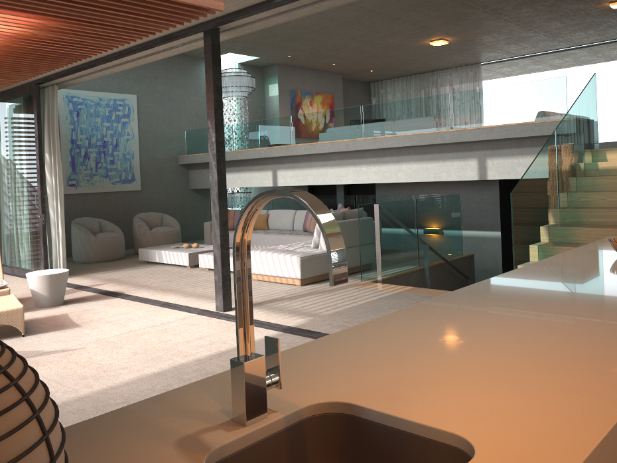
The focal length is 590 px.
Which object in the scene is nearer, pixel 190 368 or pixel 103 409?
pixel 103 409

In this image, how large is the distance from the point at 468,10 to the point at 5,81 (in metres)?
7.92

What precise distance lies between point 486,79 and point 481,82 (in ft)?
10.8

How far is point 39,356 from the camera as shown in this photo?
4896 millimetres

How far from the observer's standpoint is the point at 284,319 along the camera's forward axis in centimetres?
574

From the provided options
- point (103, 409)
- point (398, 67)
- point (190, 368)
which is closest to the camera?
point (103, 409)

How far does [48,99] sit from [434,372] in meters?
9.01

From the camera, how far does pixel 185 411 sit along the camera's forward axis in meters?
1.21

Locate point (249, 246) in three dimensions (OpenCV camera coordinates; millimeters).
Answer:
(-114, 29, 1140)

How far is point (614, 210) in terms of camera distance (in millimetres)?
6397

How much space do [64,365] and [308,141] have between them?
7.03 meters

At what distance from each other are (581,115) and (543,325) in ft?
21.3

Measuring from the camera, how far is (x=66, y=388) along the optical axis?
4111 mm

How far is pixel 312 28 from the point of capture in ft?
37.2

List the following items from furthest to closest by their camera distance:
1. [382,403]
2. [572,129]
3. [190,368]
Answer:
[572,129], [190,368], [382,403]

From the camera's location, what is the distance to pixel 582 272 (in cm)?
257

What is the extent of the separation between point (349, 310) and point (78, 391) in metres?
2.79

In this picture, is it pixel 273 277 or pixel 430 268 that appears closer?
pixel 273 277

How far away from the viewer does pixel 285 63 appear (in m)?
14.8

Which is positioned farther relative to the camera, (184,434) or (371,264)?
(371,264)

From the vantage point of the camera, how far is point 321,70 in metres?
16.1

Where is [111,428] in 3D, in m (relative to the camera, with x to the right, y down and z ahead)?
(-0.37, 0.37, 1.14)

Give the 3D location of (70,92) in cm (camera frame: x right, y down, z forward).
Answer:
(-468, -272, 1127)
